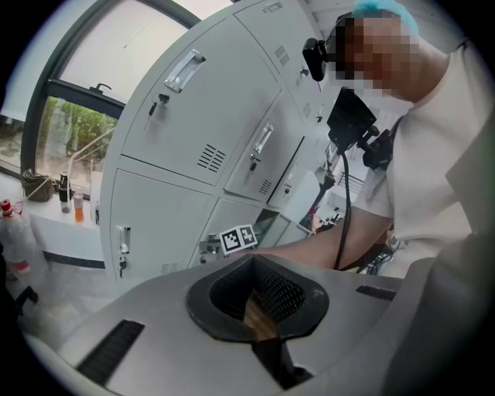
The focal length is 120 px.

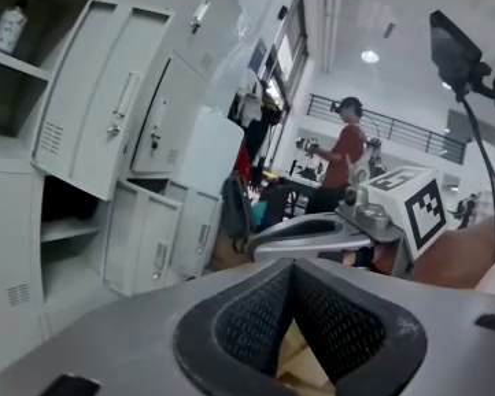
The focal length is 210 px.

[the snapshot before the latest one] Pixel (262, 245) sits 86 cm from the camera.
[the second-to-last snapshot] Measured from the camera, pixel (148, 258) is 29 cm away.
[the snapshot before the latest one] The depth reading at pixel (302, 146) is 58 cm.
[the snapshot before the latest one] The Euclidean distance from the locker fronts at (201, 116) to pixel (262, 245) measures 86 cm.
